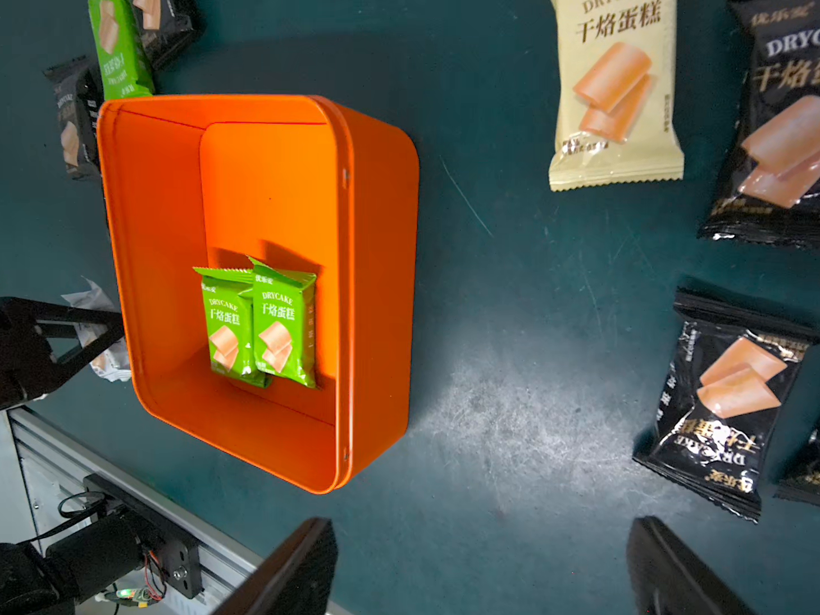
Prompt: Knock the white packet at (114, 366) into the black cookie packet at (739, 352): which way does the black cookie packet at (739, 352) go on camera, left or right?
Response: right

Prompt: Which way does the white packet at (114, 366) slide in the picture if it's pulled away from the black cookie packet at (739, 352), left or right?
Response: left

